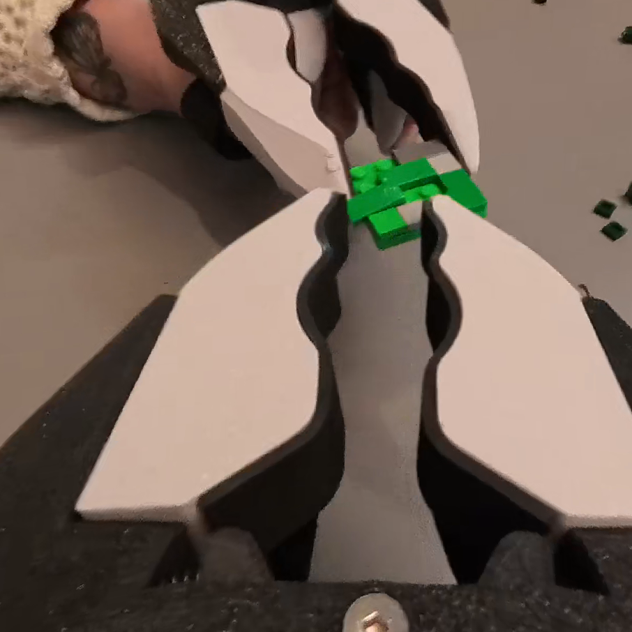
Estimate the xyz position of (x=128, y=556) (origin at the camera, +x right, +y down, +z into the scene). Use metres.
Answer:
(-0.019, 0.024, 0.065)

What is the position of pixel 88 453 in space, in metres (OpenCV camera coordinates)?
(-0.027, 0.016, 0.075)

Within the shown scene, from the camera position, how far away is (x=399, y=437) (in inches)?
8.10

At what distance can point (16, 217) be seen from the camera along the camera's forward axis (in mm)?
287

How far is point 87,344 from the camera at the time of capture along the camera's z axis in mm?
242

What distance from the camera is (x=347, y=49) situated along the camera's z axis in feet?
0.624

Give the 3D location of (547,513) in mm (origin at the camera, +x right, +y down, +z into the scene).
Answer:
(27, 22, 64)

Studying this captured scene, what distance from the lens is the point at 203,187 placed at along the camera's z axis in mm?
285

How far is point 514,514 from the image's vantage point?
6.6cm

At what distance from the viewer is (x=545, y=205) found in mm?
254

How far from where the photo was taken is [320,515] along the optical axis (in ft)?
0.642

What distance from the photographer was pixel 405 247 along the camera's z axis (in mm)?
250
